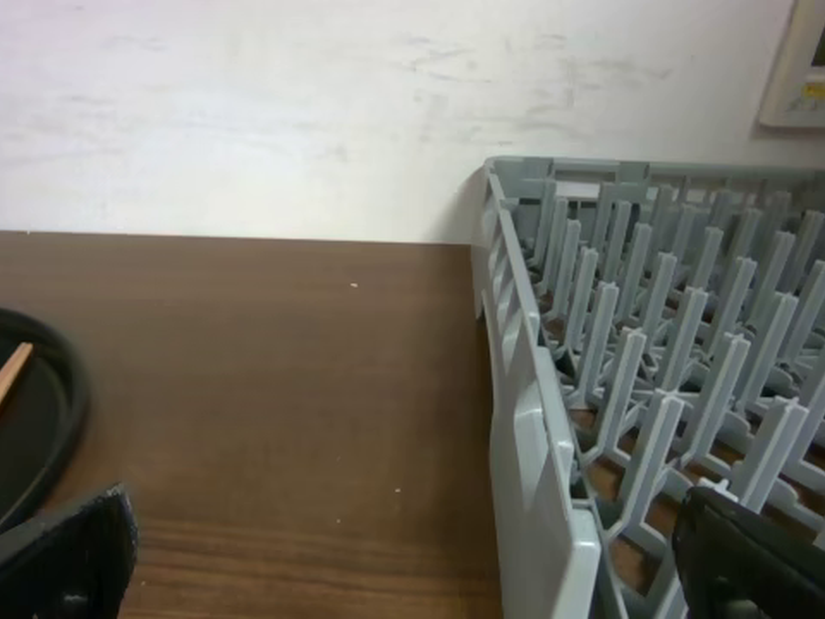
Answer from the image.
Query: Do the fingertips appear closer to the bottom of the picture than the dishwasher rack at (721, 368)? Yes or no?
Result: yes
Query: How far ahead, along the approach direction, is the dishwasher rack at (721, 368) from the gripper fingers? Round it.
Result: 18 cm
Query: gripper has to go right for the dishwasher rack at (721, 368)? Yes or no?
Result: yes
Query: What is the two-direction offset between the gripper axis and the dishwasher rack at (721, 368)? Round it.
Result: right by 17 cm, down by 8 cm
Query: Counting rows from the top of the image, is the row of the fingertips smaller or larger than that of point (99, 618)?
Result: smaller
